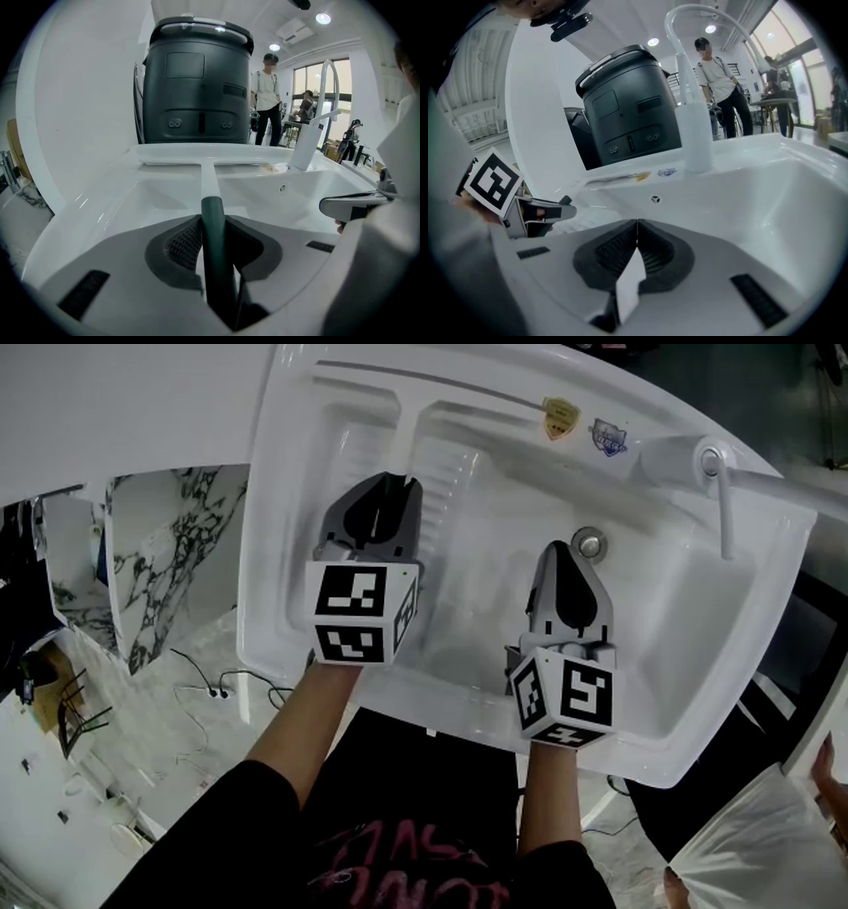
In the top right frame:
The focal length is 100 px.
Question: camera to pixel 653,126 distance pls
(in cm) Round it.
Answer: approx. 45 centimeters

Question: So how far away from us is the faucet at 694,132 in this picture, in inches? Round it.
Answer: approx. 5 inches

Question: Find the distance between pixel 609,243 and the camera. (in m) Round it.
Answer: approx. 0.06 meters

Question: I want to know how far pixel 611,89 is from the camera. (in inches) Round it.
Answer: approx. 17 inches

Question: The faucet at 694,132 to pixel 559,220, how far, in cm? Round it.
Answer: approx. 26 centimeters

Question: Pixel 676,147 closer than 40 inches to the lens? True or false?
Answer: true

